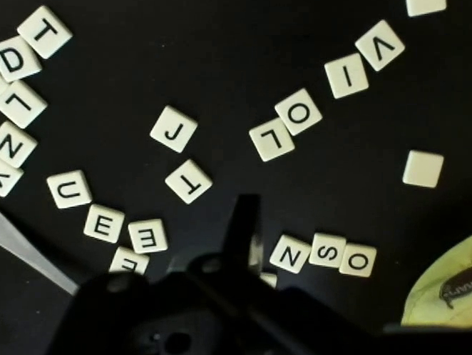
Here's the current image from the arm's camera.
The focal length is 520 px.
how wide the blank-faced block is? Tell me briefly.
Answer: Looks like 2.0 centimeters.
